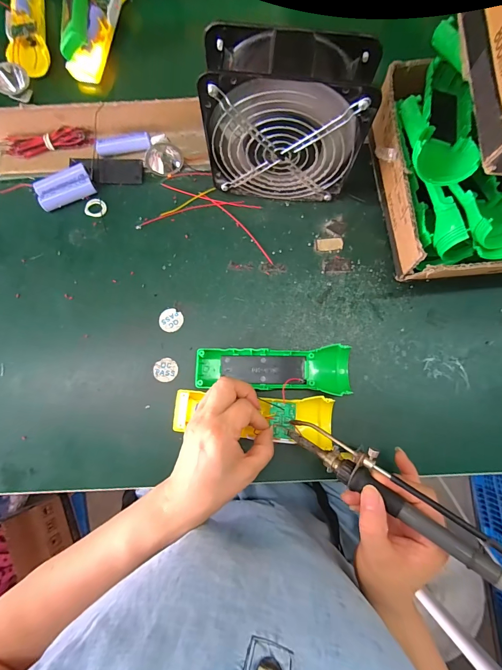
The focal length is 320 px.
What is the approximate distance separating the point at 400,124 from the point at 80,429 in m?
0.461

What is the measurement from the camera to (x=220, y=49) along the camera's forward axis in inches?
10.61

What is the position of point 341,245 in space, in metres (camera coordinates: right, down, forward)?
(0.107, -0.105, 0.376)

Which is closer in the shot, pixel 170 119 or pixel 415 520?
pixel 415 520

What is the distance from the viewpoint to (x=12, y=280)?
0.380 metres

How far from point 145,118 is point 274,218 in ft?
0.649

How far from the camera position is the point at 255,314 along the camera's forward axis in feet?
1.202

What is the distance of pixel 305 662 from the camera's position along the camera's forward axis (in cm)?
17.7

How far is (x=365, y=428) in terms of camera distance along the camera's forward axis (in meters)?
0.343

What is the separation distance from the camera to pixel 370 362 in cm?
35.5

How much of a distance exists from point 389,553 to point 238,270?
0.300 m

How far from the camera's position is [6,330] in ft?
1.206

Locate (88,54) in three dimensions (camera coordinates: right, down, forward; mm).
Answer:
(-216, -371, 422)

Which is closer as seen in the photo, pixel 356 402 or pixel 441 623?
pixel 356 402

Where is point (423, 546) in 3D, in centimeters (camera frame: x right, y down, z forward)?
(12.8, 15.7, 23.6)

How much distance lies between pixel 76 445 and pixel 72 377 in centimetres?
7.4

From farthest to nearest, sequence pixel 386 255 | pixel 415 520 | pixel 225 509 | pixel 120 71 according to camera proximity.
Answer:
pixel 120 71
pixel 386 255
pixel 225 509
pixel 415 520

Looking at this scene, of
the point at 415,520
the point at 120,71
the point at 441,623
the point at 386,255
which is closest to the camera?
the point at 415,520

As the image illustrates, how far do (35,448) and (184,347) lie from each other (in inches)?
7.47

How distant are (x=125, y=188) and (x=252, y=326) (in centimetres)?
23.6

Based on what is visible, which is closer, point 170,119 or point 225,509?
point 225,509

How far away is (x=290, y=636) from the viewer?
18.5 centimetres

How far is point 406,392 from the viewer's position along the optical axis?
1.145 feet
